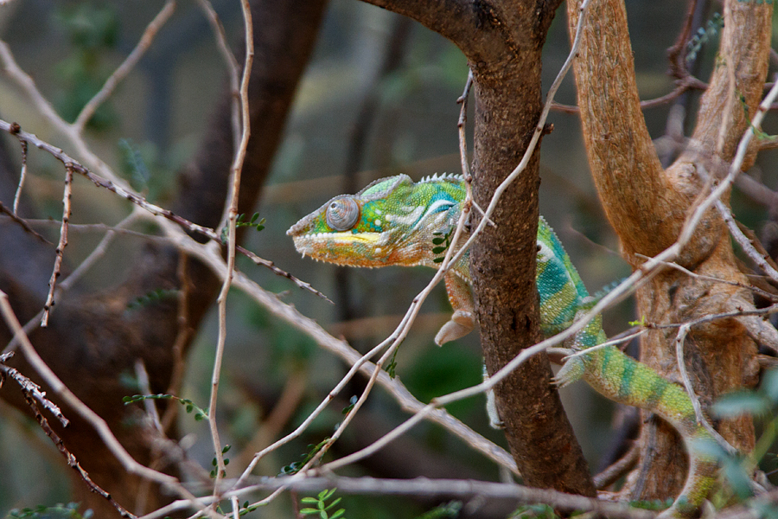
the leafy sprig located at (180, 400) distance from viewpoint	13.5 inches
